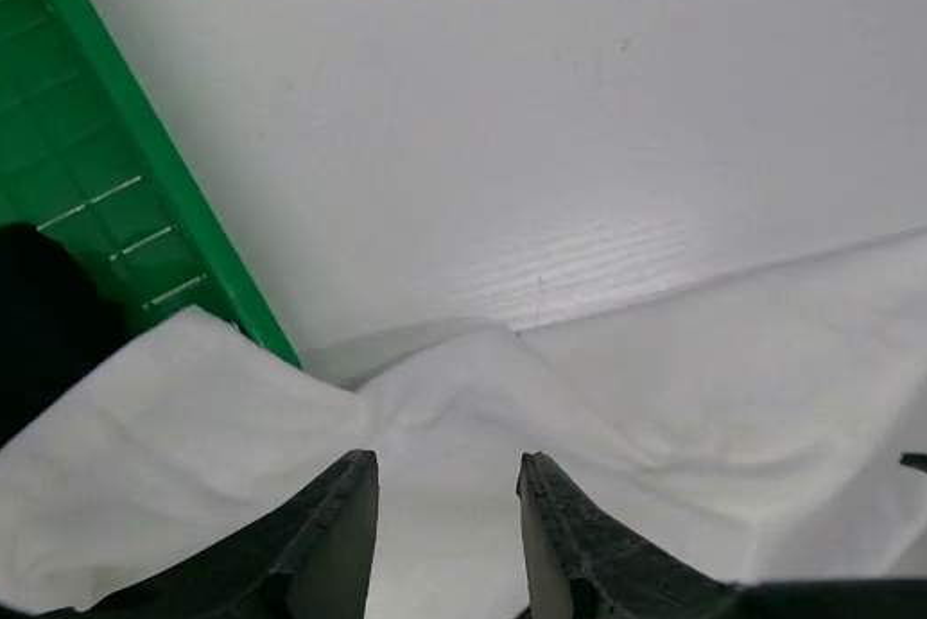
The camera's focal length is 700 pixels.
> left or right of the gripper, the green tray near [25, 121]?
Left.
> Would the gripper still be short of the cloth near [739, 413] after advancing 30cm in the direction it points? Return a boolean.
False
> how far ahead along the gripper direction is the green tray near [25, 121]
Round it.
20cm.
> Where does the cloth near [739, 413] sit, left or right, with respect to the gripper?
Right.
